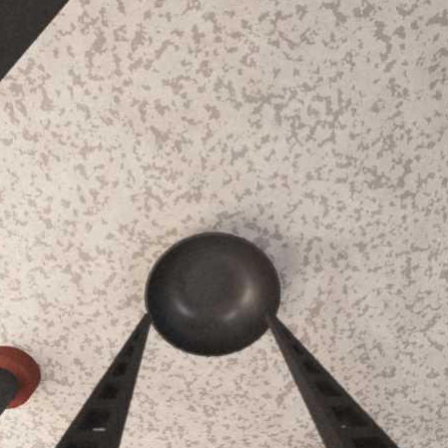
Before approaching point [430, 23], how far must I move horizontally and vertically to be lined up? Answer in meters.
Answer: right 0.236 m / up 0.232 m
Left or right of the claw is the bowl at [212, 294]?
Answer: right
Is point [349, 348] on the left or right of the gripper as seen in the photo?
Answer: right
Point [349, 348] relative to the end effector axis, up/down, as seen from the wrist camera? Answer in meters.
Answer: down 0.159 m
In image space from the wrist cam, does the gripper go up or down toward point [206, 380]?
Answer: down
